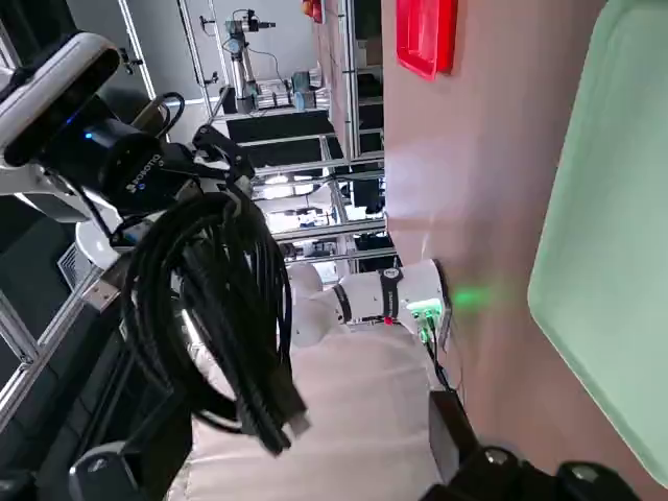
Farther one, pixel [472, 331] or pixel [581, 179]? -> pixel [472, 331]
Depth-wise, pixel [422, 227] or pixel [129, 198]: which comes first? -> pixel [129, 198]
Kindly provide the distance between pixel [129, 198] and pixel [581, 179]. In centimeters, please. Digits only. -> 43.3
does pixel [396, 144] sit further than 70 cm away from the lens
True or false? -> True
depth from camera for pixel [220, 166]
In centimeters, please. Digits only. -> 34.0
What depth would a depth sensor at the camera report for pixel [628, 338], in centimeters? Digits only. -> 38.7
